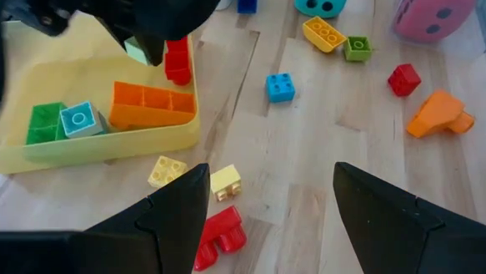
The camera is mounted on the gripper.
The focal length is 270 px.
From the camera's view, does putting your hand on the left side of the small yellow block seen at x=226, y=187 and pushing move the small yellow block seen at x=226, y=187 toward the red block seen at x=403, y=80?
yes
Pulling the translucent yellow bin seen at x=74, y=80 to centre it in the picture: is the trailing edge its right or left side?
left
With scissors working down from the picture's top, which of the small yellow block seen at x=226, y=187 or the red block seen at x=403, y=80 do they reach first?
the red block
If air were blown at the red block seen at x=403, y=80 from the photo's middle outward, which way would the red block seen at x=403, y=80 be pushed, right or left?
right
